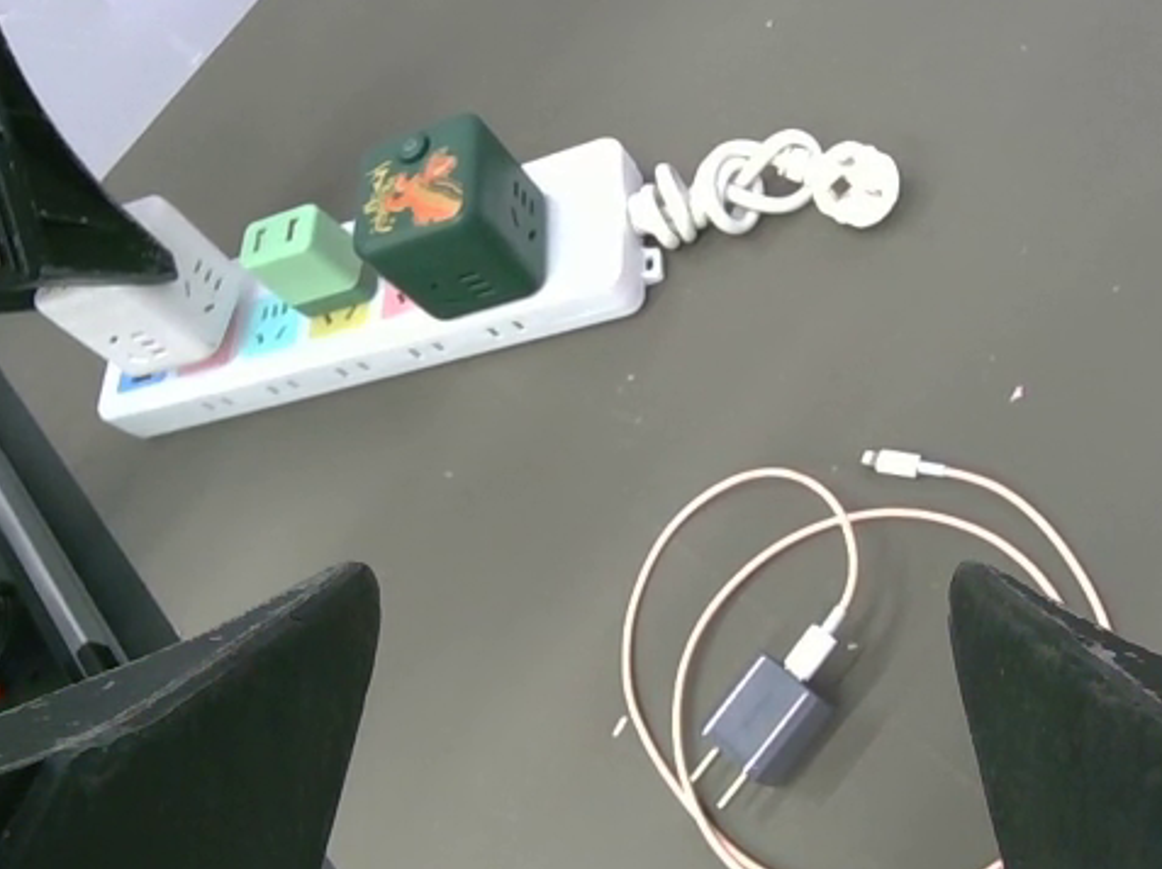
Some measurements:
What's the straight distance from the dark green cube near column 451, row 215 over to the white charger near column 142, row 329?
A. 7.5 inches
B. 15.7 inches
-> A. 7.5 inches
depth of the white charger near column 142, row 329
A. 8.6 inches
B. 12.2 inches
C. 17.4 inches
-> C. 17.4 inches
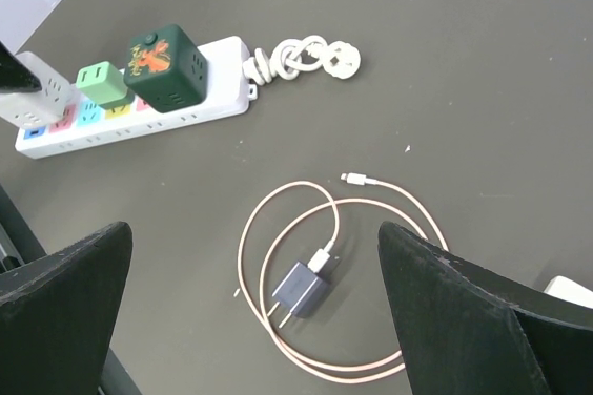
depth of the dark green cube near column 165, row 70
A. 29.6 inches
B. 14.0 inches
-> B. 14.0 inches
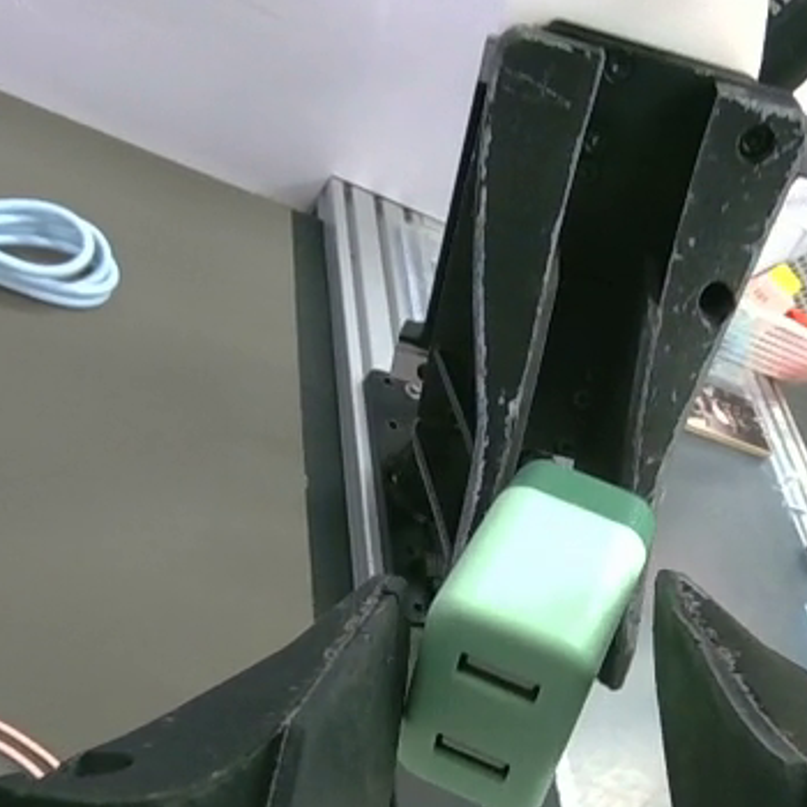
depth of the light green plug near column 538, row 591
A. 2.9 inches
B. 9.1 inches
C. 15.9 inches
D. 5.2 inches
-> D. 5.2 inches
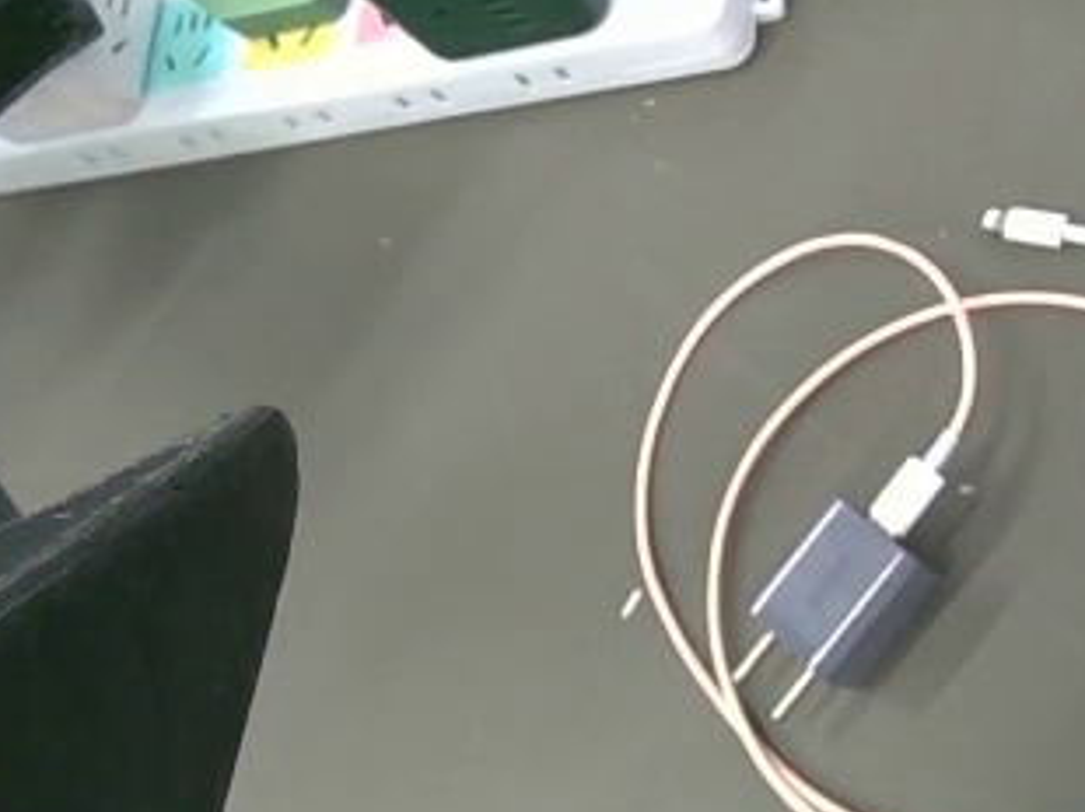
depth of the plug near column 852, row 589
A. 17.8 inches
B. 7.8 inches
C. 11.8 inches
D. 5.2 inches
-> C. 11.8 inches
